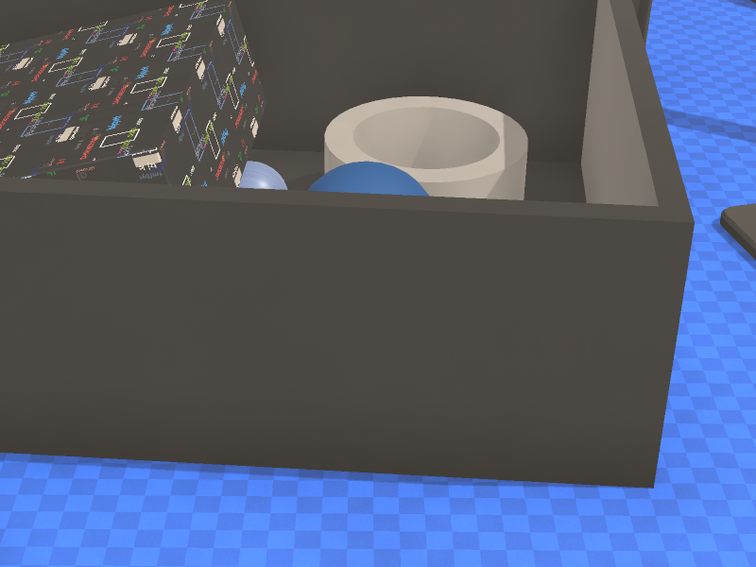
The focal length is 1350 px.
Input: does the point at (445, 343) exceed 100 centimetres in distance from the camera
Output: no
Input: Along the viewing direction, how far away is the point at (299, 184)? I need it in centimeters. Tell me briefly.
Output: Somewhere near 75.5 centimetres.
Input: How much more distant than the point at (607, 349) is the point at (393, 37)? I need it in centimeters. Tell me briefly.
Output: 24.7 centimetres, approximately.
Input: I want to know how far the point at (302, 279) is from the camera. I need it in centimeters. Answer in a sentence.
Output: It's 49.9 centimetres away.
